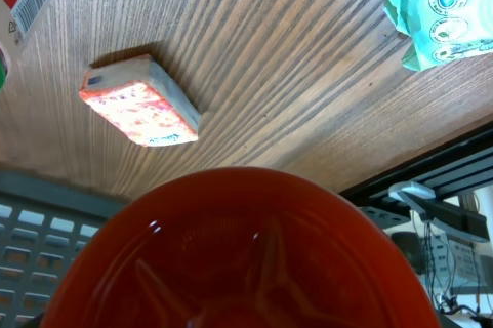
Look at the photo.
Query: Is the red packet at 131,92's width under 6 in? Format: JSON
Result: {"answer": true}
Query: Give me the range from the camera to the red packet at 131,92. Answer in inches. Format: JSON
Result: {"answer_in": 8.2}
